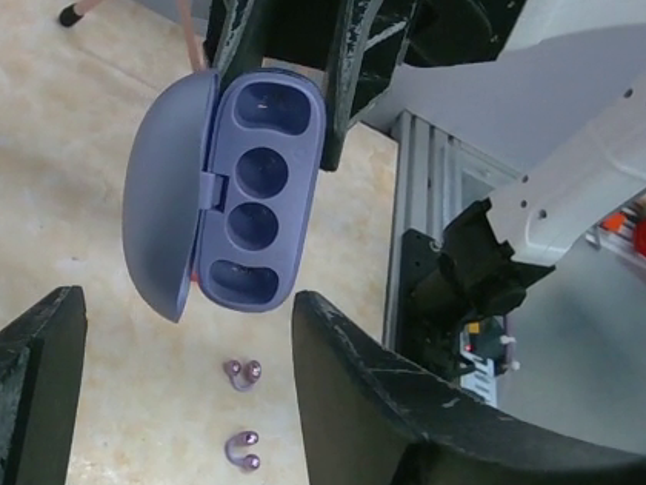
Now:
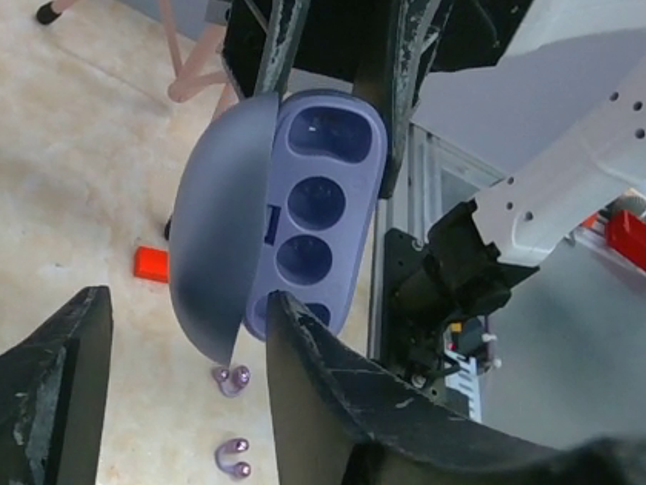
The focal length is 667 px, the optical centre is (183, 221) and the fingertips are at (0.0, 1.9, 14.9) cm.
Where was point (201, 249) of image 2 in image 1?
[152, 216]
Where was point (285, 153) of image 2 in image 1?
[231, 125]
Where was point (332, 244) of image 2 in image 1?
[278, 211]
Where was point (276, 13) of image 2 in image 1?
[233, 0]
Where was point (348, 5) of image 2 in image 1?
out of view
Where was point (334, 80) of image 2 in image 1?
[305, 68]
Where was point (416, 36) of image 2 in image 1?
[363, 19]
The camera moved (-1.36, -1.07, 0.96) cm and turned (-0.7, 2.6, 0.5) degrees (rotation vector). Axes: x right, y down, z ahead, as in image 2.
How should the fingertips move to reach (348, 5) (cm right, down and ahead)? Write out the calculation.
In image 1: out of view, so can't triangulate
Depth ≈ 21.5 cm
Right of the camera = (x - centre x) * depth / focal length = (348 - 183) * 21.5 / 667 = 5.3 cm
Down from the camera = (y - centre y) * depth / focal length = (5 - 221) * 21.5 / 667 = -7.0 cm
From the fingertips = (right, down, depth) - fingertips = (5.3, -7.0, 21.5) - (0.0, 1.9, 14.9) = (5.3, -8.9, 6.6) cm
Between the fingers? no
